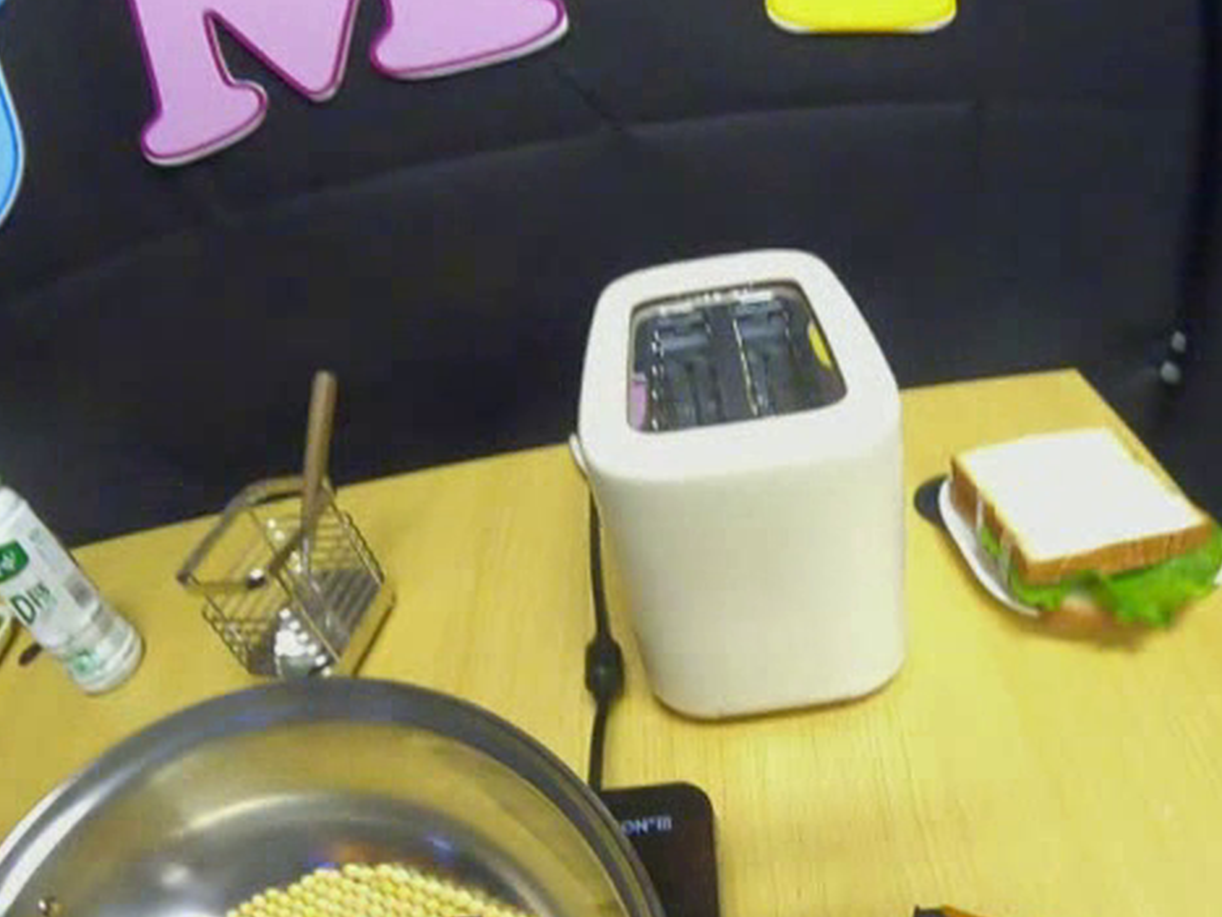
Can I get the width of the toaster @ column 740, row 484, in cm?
~11.3 centimeters
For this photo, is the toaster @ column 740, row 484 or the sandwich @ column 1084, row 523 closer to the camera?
the toaster
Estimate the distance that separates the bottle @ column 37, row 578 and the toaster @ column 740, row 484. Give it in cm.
~48.2 centimeters
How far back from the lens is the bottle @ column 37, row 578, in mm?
~443 millimeters
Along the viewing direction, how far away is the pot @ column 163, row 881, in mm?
~269 millimeters
